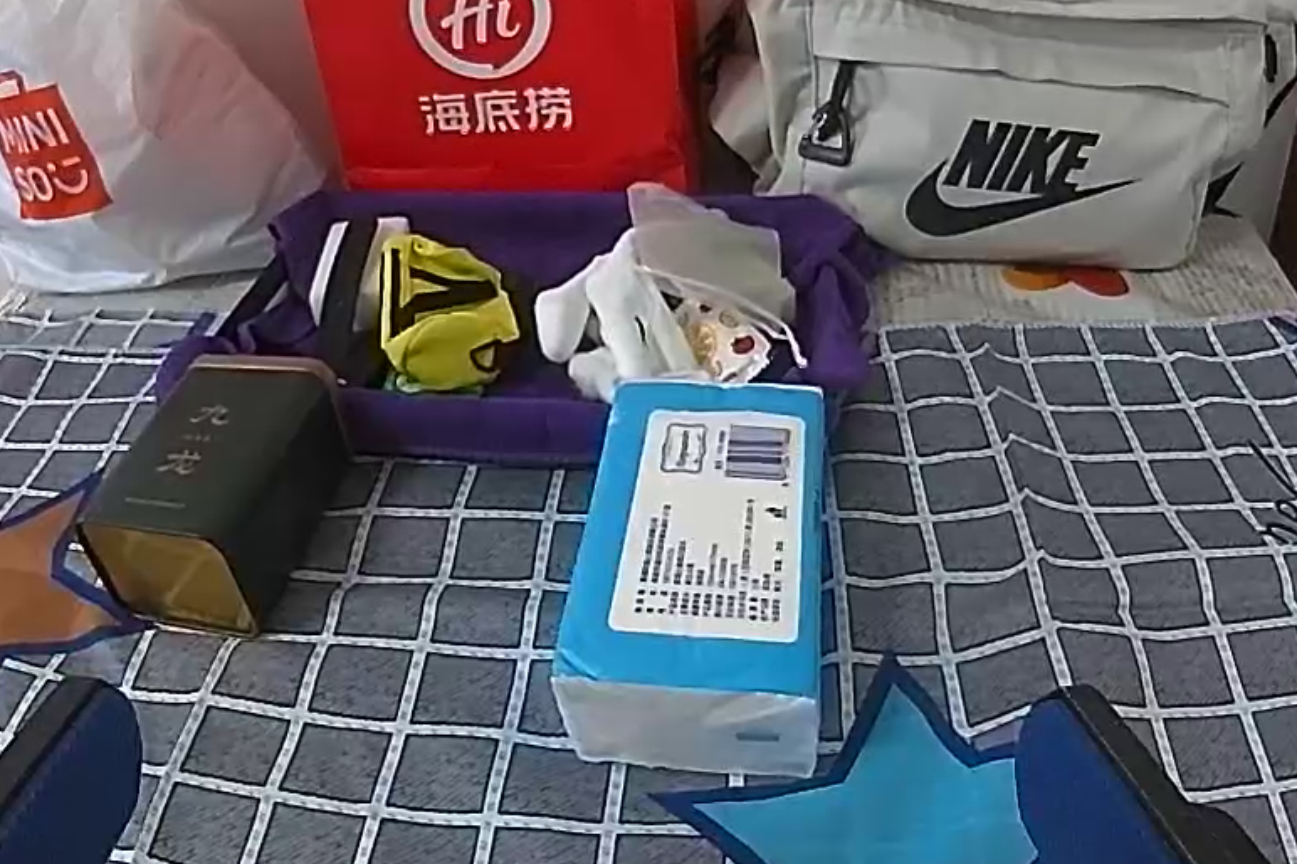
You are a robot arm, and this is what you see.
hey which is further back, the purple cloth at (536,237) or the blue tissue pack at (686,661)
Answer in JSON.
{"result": "purple cloth"}
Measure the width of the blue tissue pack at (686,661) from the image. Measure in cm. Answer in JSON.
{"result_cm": 9}
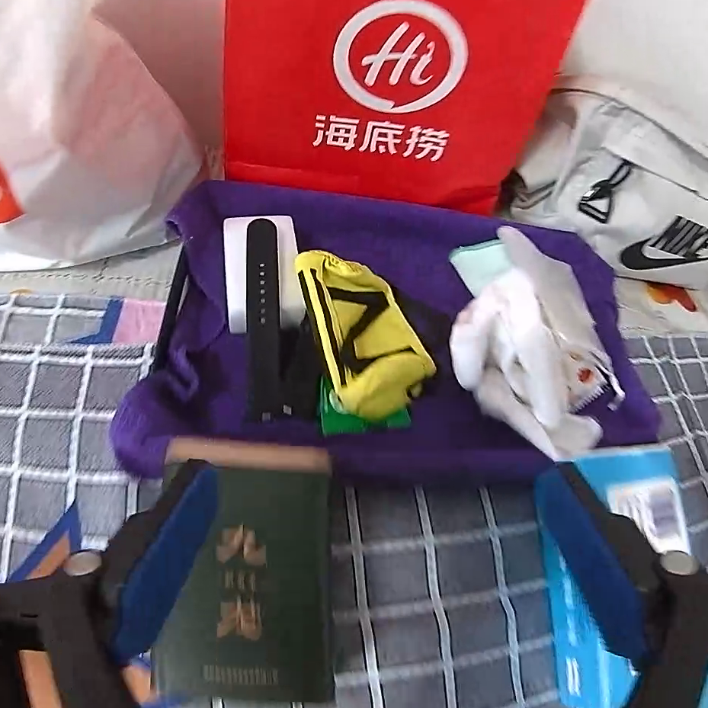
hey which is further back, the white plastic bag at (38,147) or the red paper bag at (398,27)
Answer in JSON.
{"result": "red paper bag"}
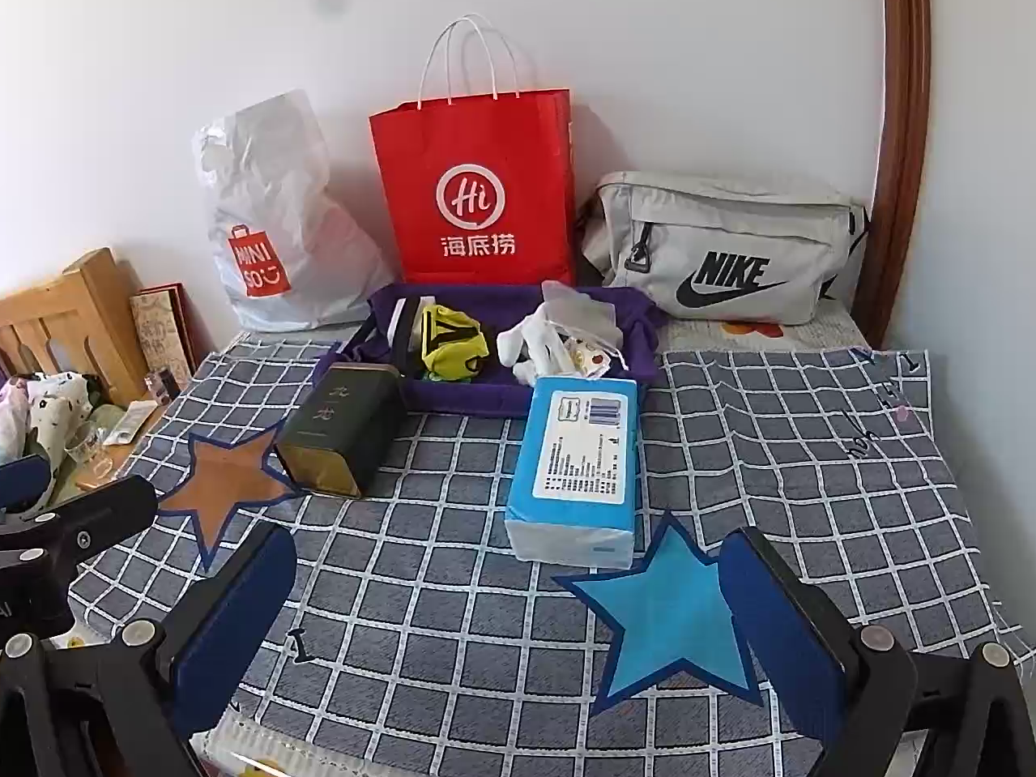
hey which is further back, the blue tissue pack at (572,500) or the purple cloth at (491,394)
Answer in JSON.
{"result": "purple cloth"}
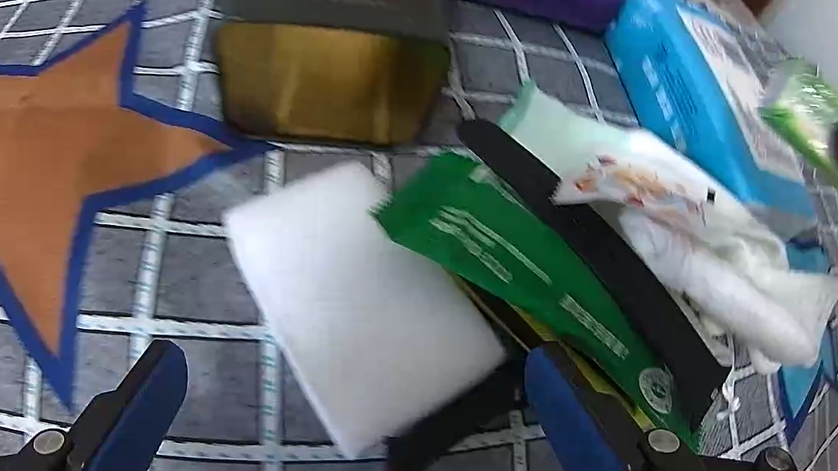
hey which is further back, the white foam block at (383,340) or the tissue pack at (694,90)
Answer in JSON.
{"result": "tissue pack"}
